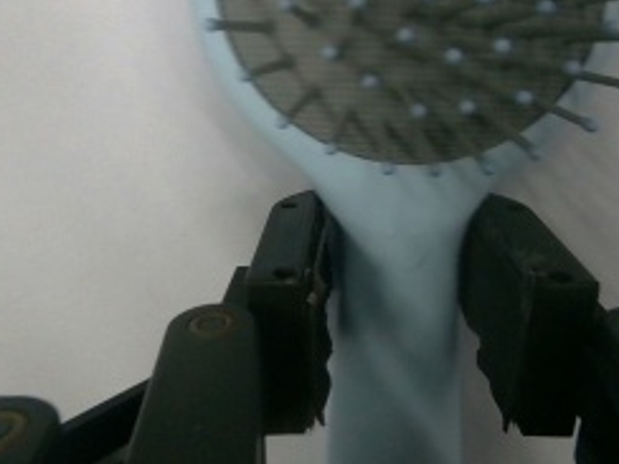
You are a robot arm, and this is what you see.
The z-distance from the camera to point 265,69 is 7.4 centimeters.
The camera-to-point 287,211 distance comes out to 8.7 centimeters.
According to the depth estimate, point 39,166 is 11.1 centimeters from the camera.
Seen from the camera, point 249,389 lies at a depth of 5.8 centimeters.
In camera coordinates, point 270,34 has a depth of 7.3 centimeters.
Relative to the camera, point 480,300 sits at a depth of 8.3 centimeters.
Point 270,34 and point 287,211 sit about 2.7 centimeters from each other.
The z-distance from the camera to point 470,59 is 7.3 centimeters.
